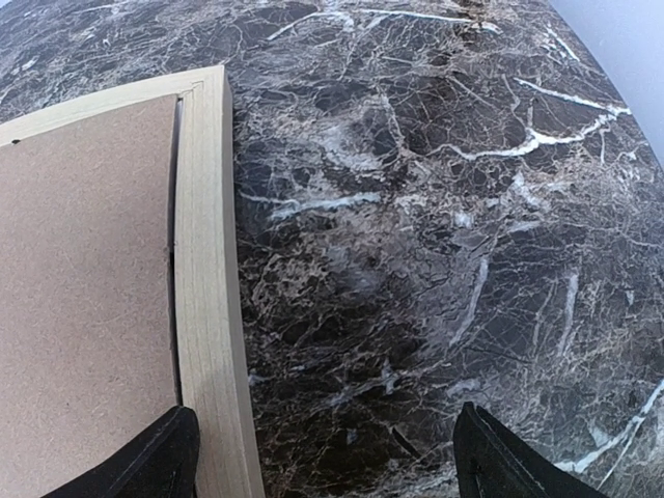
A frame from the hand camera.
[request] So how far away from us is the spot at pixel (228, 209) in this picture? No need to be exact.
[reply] 13 centimetres
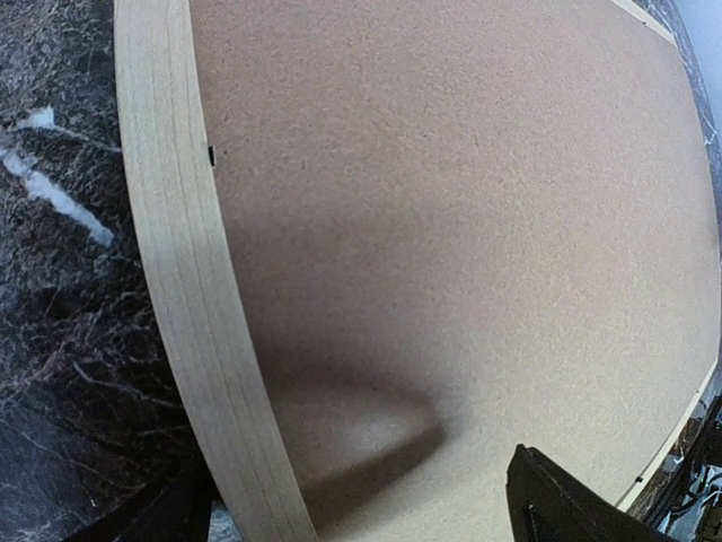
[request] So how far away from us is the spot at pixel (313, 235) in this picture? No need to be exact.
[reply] 11 centimetres
